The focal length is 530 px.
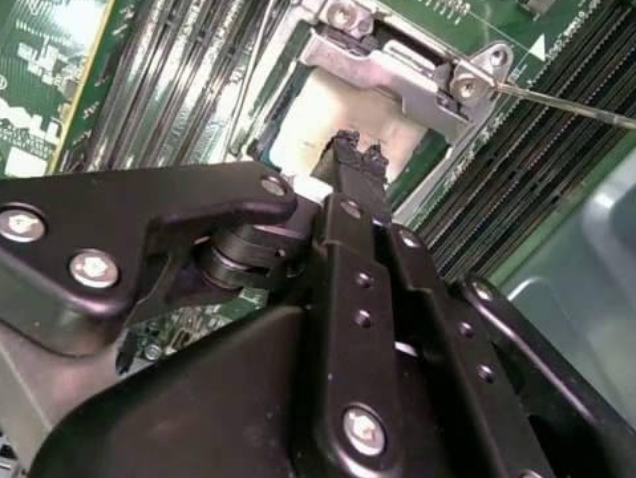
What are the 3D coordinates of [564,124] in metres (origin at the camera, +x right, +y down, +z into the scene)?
(0.083, -0.039, 0.177)

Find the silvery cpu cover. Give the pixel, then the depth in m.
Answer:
(393,65), 0.153 m

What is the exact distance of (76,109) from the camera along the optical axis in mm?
142

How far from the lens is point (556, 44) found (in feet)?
0.540

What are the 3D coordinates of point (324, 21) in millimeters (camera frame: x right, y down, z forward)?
(2, -65, 155)

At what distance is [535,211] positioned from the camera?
0.648 ft

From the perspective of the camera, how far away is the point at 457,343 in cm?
9.0

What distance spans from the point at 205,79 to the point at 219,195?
0.268 ft

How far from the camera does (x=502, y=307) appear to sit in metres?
0.119

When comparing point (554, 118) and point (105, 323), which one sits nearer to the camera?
point (105, 323)

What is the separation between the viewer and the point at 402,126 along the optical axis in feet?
0.559

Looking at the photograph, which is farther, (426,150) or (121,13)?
(426,150)

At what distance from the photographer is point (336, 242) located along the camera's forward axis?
10.2cm

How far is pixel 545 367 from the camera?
0.342ft

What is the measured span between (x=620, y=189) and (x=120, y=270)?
7.12 inches

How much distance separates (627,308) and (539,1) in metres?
0.098

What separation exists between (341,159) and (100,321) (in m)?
0.096

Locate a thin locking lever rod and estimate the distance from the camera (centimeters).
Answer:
(598, 117), 12.6 centimeters

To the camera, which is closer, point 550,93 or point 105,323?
point 105,323
